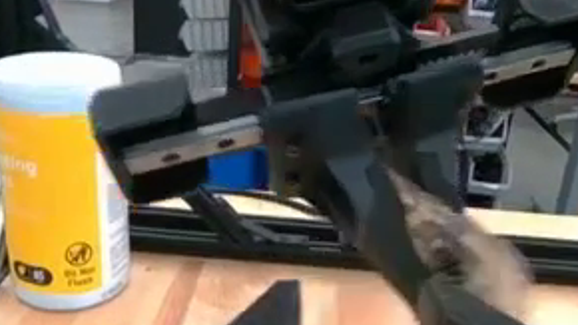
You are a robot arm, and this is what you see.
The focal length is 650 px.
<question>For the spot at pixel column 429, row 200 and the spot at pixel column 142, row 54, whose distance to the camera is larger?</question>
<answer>Of the spot at pixel column 429, row 200 and the spot at pixel column 142, row 54, the one with the larger depth is the spot at pixel column 142, row 54.</answer>
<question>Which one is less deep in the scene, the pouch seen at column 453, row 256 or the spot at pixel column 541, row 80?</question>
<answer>Comparing the pouch seen at column 453, row 256 with the spot at pixel column 541, row 80, the nearer to the camera is the pouch seen at column 453, row 256.</answer>
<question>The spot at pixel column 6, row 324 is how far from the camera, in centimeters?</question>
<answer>Judging by eye, the spot at pixel column 6, row 324 is 55.4 cm from the camera.</answer>
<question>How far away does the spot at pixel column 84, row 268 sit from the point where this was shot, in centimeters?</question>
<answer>The distance between the lens and the spot at pixel column 84, row 268 is 56.5 cm.</answer>
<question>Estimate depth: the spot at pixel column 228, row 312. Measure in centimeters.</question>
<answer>The camera's distance to the spot at pixel column 228, row 312 comes out to 59.1 cm.</answer>
